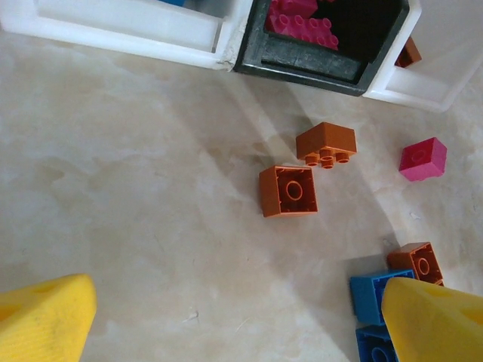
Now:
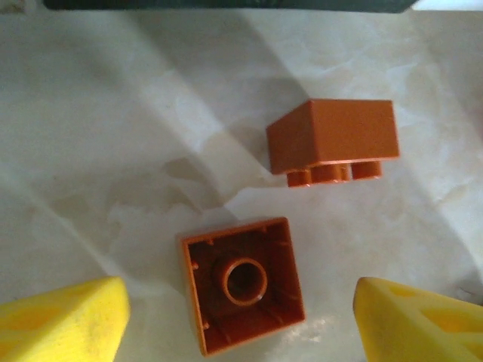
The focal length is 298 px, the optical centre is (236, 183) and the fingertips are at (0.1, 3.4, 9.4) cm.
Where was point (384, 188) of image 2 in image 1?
[348, 178]
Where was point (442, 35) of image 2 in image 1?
[377, 111]
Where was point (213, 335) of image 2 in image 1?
[283, 207]
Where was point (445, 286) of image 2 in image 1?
[377, 237]
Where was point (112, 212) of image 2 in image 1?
[230, 158]
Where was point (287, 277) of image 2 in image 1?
[310, 193]
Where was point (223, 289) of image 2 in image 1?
[285, 190]
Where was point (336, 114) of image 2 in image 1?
[334, 129]
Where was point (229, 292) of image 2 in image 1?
[288, 192]
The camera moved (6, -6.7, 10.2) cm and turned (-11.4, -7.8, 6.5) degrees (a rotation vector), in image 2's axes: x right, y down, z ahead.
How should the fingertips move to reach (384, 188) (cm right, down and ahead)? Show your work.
Match in image 1: (348, 178)
Lens distortion: small
With the camera's turn undone = (348, 178) rotated by (11.4, 7.8, -6.5) degrees = (396, 99)
Parallax in y = 99 - 188 = -89 px
Pixels from centre = 99 - 183 = -84 px
Depth = (focal length * move down - pixels from centre * move ahead) / parallax = (298 * (-6.7) - (-84) * 10.2) / (-89) = (-1996.6 - (-856.8)) / (-89) = -1139.8 / (-89) = 12.8 cm
Right of the camera = (x - centre x) * depth / focal length = (384 - 236) * 12.8 / 298 = 6.4 cm
Down from the camera = (y - centre y) * depth / focal length = (188 - 183) * 12.8 / 298 = 0.2 cm
From the fingertips = (right, down, depth) - fingertips = (6.4, 0.2, 12.8) - (0.1, 3.4, 9.4) = (6.3, -3.2, 3.4) cm
Is that point where the fingertips would close? no
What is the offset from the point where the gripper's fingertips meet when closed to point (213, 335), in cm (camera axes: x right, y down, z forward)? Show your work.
Match in image 1: (283, 207)
Lens distortion: small
With the camera's turn undone = (283, 207) rotated by (11.4, 7.8, -6.5) degrees = (325, 139)
Parallax in y = 139 - 335 = -196 px
Pixels from centre = 139 - 183 = -44 px
Depth = (focal length * move down - pixels from centre * move ahead) / parallax = (298 * (-6.7) - (-44) * 10.2) / (-196) = (-1996.6 - (-448.8)) / (-196) = -1547.8 / (-196) = 7.9 cm
Right of the camera = (x - centre x) * depth / focal length = (213 - 236) * 7.9 / 298 = -0.6 cm
Down from the camera = (y - centre y) * depth / focal length = (335 - 183) * 7.9 / 298 = 4.0 cm
From the fingertips = (right, down, depth) - fingertips = (-0.6, 4.0, 7.9) - (0.1, 3.4, 9.4) = (-0.7, 0.6, -1.5) cm
Is that point where the fingertips would close? yes
